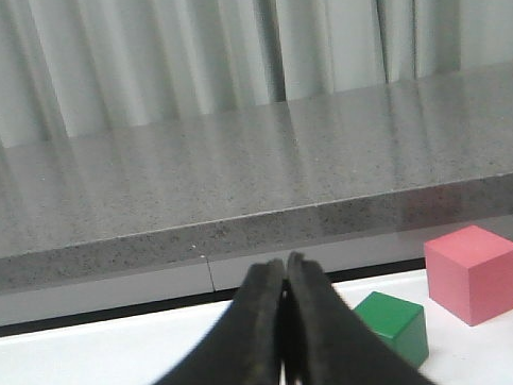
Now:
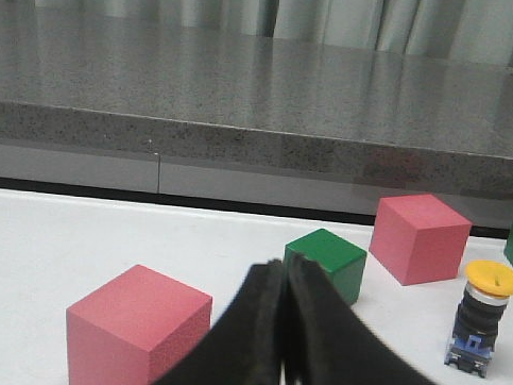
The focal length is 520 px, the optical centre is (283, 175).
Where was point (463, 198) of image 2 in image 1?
[508, 217]
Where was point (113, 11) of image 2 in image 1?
[136, 120]
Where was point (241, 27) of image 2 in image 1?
[254, 99]
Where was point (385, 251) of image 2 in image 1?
[444, 295]
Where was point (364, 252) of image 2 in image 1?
[421, 306]
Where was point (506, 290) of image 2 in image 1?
out of view
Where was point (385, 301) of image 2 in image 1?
[456, 348]
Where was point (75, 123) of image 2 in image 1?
[124, 249]
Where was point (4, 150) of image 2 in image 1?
[69, 290]
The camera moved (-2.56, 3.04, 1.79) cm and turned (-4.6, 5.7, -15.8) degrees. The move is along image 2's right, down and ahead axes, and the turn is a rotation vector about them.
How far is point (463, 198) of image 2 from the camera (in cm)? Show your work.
Same point in image 1: (508, 217)
Lens distortion: small
With the camera's turn undone = (508, 217) rotated by (4.6, -5.7, 15.8) degrees = (435, 225)
Disparity in x = 435 - 463 = -28 px
Pixels from centre = 435 - 283 = 152 px
Depth = (focal length * move right - pixels from centre * move ahead) / disparity = (520 * (-2.56) - 152 * 1.79) / (-28) = (-1331.2 - 272.08) / (-28) = -1603.28 / (-28) = 57.3 cm
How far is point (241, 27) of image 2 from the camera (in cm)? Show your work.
Same point in image 1: (254, 99)
Lens distortion: small
With the camera's turn undone = (254, 99) rotated by (4.6, -5.7, 15.8) degrees = (230, 43)
Disparity in y = 43 - 27 = 16 px
Pixels from centre = 43 - 175 = -132 px
Depth = (focal length * move down - pixels from centre * move ahead) / disparity = (520 * 3.04 - (-132) * 1.79) / 16 = (1580.8 - (-236.28)) / 16 = 1817.08 / 16 = 113.6 cm
